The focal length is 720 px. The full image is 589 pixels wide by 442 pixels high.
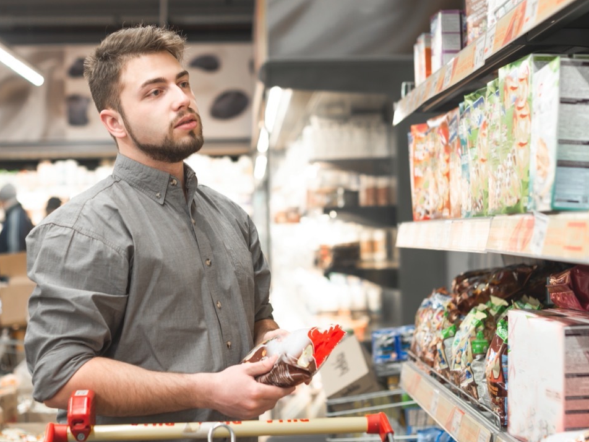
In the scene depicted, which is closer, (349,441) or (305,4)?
(349,441)

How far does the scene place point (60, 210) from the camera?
1.83 meters

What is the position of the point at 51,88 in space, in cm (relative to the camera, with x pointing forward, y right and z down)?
(905, -304, -165)

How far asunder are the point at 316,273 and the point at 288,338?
2719 millimetres

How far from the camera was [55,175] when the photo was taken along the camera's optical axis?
31.7 feet

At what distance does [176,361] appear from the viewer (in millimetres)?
1807

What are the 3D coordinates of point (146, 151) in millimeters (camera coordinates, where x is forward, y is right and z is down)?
(1967, -402, -189)

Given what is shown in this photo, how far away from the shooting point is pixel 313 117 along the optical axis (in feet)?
14.2

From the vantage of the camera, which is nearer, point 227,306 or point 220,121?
point 227,306

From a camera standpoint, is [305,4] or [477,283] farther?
[305,4]

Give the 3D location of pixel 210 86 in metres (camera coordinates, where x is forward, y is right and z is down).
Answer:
(9.18, -1.07, -1.71)

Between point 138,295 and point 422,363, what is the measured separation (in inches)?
35.2

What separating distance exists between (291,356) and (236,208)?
2.62 ft

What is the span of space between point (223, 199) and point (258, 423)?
1.03 m

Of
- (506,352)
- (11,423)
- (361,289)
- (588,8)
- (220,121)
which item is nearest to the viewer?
(588,8)

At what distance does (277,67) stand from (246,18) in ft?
21.3

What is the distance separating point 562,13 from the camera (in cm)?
122

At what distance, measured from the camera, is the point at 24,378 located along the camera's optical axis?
14.6 feet

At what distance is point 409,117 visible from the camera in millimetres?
3586

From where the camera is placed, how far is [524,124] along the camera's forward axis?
126cm

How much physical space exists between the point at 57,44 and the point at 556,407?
9.45m

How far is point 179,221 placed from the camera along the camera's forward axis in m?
1.97

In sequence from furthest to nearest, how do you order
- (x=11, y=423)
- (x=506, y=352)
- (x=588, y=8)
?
(x=11, y=423) > (x=506, y=352) > (x=588, y=8)
